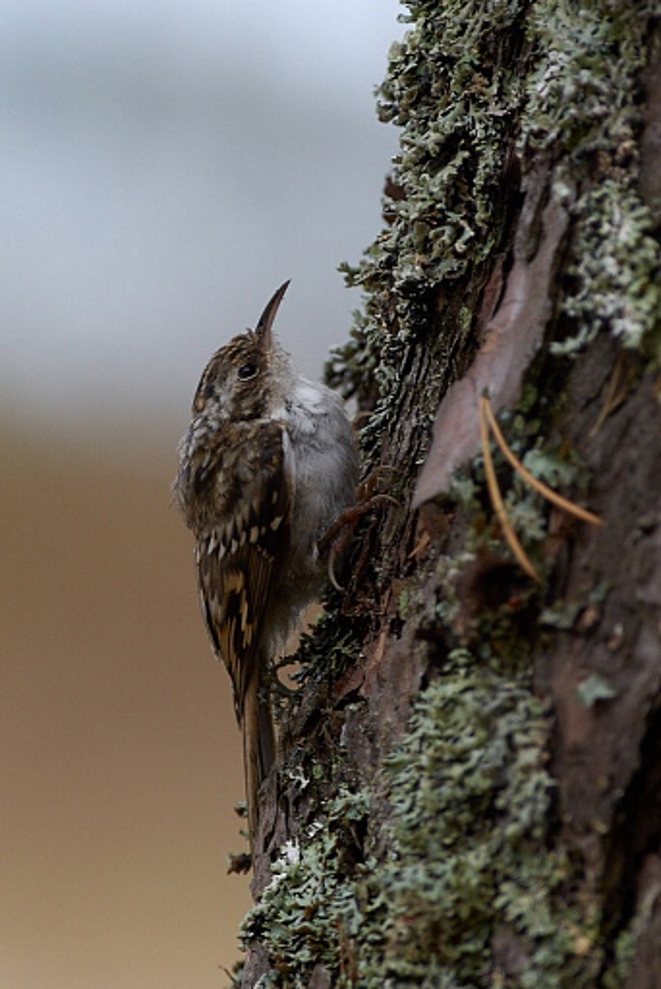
distance from camera to the bird located at (259, 514): 373 millimetres.
distance from camera to the point at (538, 445): 256 millimetres.
distance from camera to the point at (623, 702): 241 millimetres.
distance from camera to the point at (546, 207): 267 millimetres.
distance from camera to the point at (603, 207): 258 millimetres.
direct distance the point at (538, 445)–the bird located at (259, 514): 127 millimetres.
est. distance the point at (603, 207) to the point at (623, 702): 73 millimetres.
